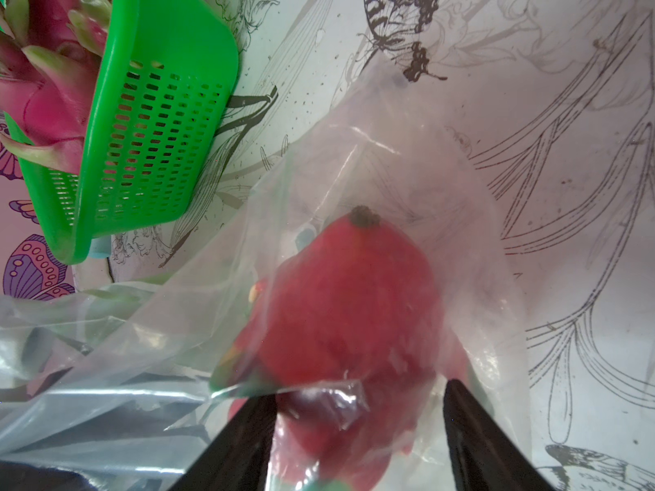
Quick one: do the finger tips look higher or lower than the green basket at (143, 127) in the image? In the image, the finger tips appear lower than the green basket at (143, 127).
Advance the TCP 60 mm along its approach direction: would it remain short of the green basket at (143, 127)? Yes
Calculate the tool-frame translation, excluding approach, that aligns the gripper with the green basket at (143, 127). The gripper should go 16.1 cm to the left and 6.7 cm up.
